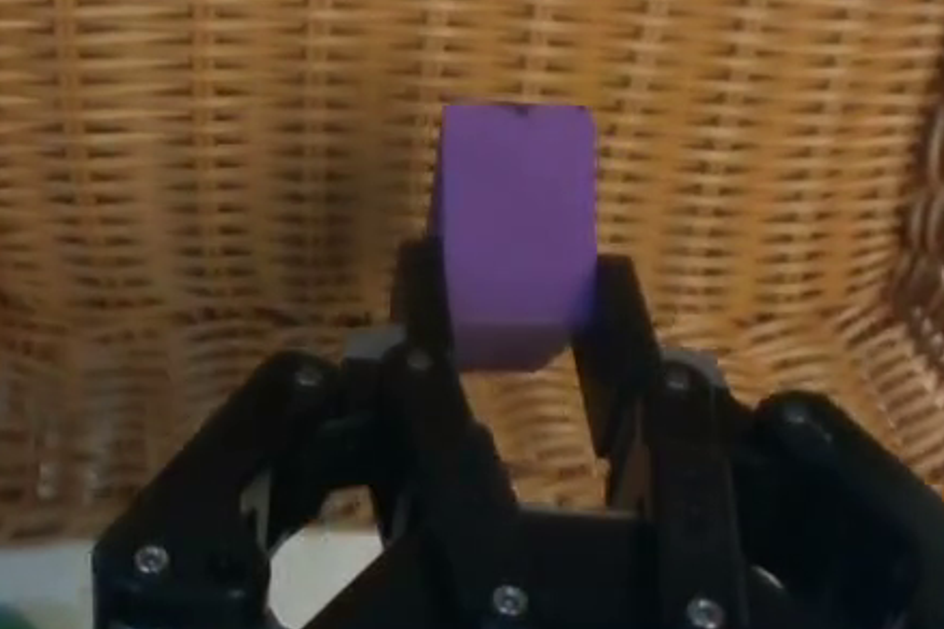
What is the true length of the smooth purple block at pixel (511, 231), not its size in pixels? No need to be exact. 4 cm.
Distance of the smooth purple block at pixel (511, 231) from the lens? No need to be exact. Depth: 21 cm.
